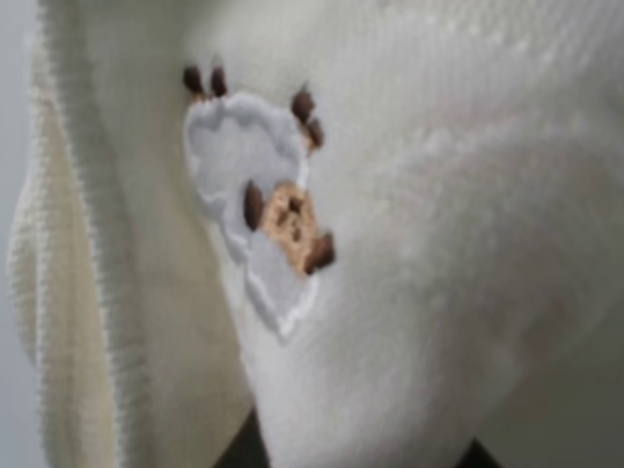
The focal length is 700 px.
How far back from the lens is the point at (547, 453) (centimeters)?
About 18cm.
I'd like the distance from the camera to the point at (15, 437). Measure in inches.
The point at (15, 437) sits about 14in away.
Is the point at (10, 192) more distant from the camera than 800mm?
No
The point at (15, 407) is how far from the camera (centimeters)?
Close to 35cm.
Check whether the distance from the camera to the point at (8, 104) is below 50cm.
Yes
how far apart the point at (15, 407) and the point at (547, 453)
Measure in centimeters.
I'd say 26cm.
